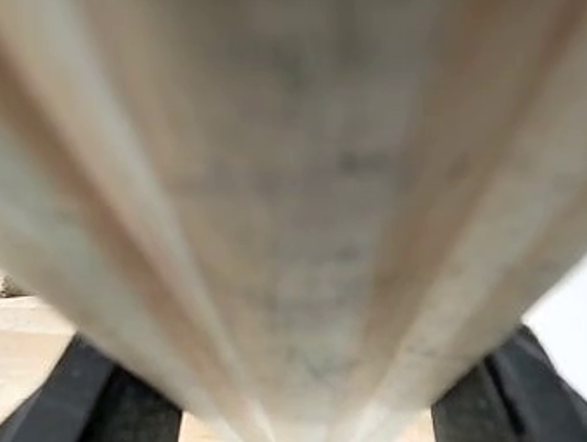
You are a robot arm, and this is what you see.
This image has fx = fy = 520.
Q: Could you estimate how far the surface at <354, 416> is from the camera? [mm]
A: 76
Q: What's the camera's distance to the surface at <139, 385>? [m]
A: 0.069
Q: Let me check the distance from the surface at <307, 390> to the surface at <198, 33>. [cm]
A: 5.0
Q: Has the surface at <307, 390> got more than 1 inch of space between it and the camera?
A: yep
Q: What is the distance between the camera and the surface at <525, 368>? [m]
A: 0.067
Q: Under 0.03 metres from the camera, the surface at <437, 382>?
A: nope
